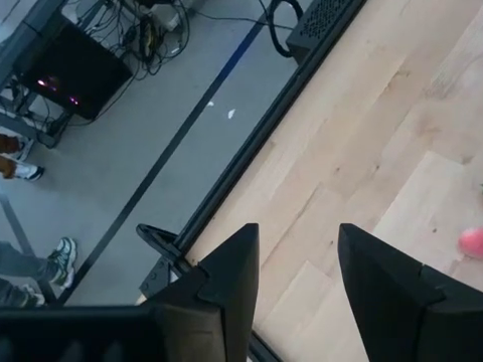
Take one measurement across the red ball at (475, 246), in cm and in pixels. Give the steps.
Actual size: about 3.0 cm
Endpoints: (475, 228), (475, 257)
Size in the image = 257 - 228 = 29 px
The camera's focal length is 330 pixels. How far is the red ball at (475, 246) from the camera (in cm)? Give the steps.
Distance from the camera = focal length * actual size / size in the image = 330 * 3.0 / 29 = 34.1 cm
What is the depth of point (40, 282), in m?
1.926
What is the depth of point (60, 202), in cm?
211.4
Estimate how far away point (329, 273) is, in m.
0.399
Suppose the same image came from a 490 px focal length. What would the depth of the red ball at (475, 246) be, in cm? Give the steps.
Distance from the camera = focal length * actual size / size in the image = 490 * 3.0 / 29 = 50.7 cm
